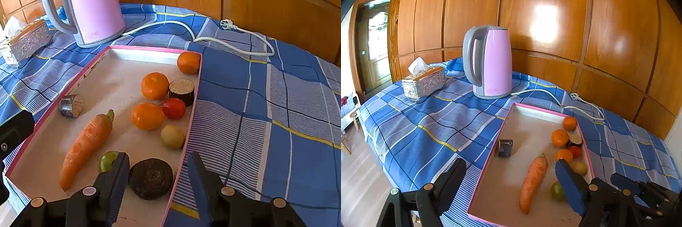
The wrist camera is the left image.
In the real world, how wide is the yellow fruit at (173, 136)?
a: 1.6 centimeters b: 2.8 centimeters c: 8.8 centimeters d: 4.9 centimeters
b: 2.8 centimeters
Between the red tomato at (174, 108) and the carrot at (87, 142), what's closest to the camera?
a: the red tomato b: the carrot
b: the carrot
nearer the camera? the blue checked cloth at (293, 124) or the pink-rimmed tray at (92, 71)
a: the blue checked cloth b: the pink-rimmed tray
a: the blue checked cloth
